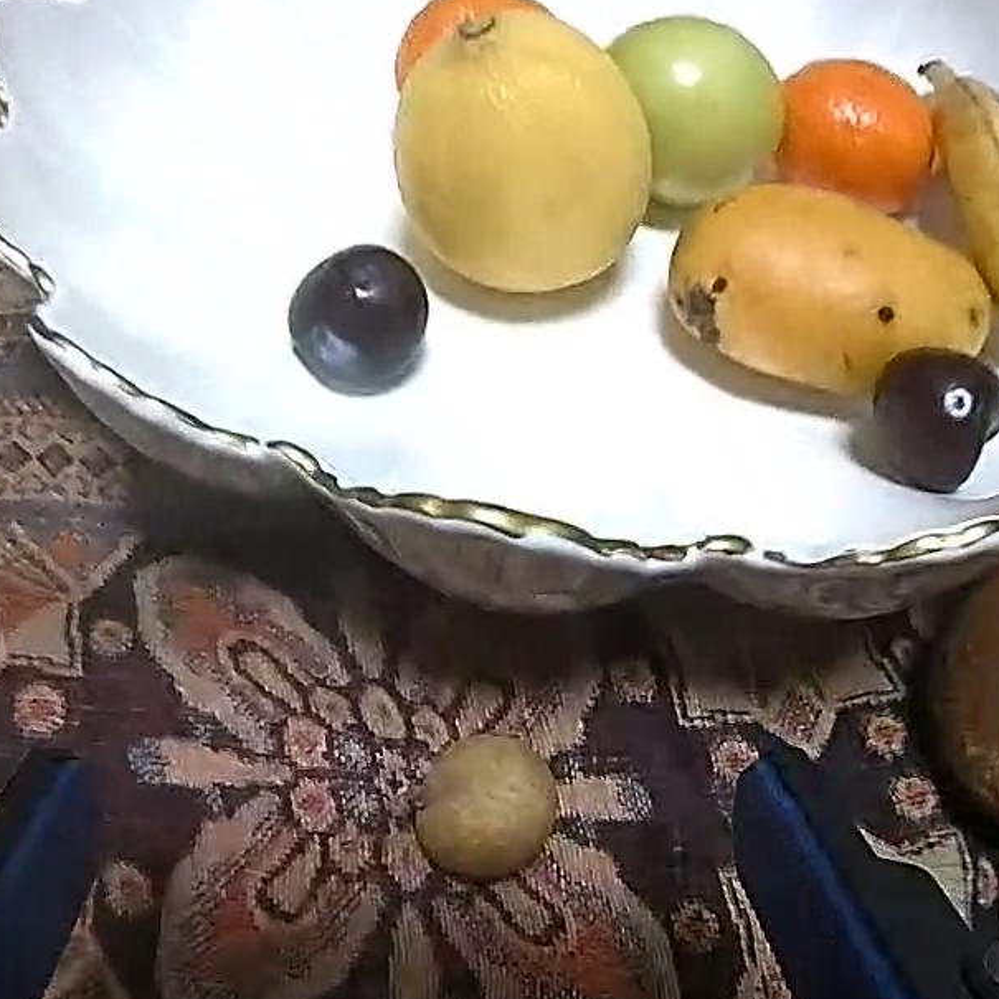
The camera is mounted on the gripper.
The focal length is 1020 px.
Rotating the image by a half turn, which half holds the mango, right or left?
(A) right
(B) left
(B)
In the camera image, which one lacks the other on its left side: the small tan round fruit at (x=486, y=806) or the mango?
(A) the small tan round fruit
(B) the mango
(A)
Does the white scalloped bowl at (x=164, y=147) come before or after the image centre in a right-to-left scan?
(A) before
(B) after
(B)
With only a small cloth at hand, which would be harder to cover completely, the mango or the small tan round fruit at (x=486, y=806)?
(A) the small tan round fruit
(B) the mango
(B)
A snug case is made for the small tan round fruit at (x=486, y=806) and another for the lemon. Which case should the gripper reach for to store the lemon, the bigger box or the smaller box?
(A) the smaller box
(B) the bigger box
(B)
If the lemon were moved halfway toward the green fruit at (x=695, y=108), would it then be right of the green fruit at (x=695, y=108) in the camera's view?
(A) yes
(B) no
(B)
